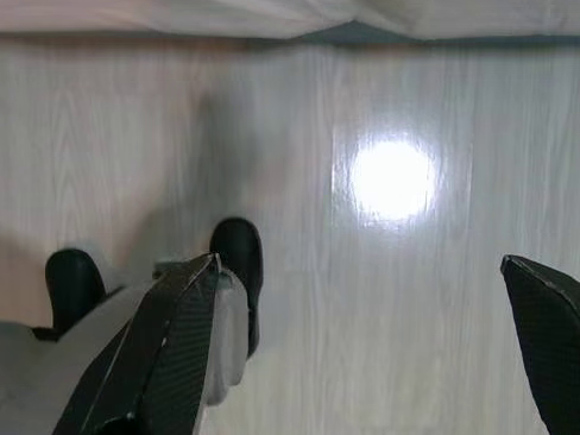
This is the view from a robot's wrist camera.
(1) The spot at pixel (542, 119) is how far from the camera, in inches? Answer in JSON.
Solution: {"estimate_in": 24.8}
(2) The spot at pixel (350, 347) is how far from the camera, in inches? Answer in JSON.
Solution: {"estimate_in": 27.1}
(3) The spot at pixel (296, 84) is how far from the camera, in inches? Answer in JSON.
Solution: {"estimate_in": 25.1}
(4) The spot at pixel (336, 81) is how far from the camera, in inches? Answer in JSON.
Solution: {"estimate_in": 25.0}
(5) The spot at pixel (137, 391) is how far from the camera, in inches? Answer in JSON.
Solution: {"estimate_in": 2.8}
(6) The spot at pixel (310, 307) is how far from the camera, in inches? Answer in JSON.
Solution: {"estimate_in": 26.9}
